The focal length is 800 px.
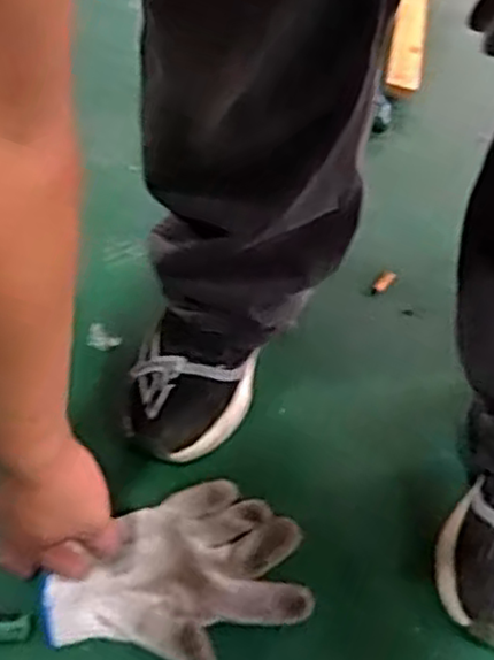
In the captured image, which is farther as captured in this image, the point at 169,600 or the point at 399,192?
the point at 399,192

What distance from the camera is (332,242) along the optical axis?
27.11 inches

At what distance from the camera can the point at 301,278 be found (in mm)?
682

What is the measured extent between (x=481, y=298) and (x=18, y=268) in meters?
0.40

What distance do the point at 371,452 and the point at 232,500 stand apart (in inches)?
5.59

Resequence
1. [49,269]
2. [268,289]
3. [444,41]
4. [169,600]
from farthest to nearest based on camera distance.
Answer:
[444,41], [268,289], [169,600], [49,269]

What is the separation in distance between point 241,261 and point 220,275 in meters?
0.02

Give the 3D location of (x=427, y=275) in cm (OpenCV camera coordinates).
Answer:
(22.0, -6.7, 98.3)

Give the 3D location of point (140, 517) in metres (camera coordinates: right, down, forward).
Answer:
(-0.086, 0.152, 0.651)

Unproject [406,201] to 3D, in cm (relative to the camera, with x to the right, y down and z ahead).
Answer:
(19.7, -15.9, 99.4)

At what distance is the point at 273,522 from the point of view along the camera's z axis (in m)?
0.65

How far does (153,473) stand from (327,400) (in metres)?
0.18

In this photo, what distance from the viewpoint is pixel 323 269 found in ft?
2.25

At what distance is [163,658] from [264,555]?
0.11 metres

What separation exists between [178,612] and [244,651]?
0.06m

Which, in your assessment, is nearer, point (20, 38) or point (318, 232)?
point (20, 38)

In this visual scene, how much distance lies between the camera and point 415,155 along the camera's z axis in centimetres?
99.3

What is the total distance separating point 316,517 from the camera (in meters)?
0.69

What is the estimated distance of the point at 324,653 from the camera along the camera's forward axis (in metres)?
0.61

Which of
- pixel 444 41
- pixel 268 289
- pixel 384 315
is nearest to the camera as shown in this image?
pixel 268 289

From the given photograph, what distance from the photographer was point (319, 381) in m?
0.77

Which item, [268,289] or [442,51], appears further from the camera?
[442,51]

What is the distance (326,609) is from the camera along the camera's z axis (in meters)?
0.62
